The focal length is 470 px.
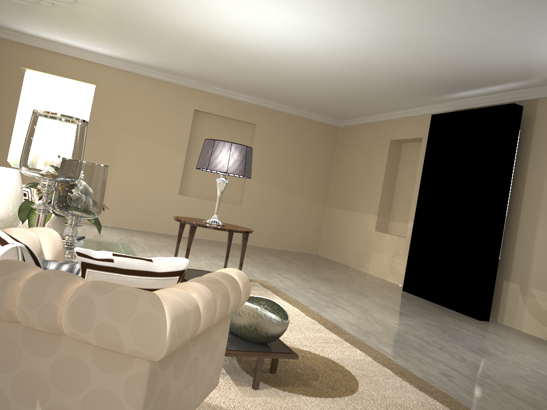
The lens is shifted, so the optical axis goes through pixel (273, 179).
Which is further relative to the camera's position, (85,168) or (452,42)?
(452,42)

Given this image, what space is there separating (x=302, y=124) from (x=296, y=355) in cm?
618

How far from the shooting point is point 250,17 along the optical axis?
4.25 metres

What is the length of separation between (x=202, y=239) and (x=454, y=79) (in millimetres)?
4263

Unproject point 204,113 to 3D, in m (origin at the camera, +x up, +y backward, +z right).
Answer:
(1.04, -7.46, -1.08)

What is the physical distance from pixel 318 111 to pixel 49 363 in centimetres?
712

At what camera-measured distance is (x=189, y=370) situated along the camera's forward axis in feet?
4.02

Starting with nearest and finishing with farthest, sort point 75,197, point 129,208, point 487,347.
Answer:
1. point 75,197
2. point 487,347
3. point 129,208

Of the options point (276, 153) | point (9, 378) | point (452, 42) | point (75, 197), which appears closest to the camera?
point (9, 378)

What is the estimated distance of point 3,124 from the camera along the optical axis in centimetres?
628

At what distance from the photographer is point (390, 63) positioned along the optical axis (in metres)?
4.80

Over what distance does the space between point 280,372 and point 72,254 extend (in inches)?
44.9

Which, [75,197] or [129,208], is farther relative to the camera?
[129,208]

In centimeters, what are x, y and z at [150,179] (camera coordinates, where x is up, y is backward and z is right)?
(0, -703, -183)

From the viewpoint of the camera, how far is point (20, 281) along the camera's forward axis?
103 cm

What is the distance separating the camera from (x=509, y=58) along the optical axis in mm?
4104

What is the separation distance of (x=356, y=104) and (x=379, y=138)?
668 mm

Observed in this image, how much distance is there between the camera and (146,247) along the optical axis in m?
5.36

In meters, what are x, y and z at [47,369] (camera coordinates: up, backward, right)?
(-0.41, -1.03, -0.49)

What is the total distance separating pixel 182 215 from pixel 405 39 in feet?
14.4

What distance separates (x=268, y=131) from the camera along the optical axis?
7726 mm

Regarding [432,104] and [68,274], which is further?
[432,104]

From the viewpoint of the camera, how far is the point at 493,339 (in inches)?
150
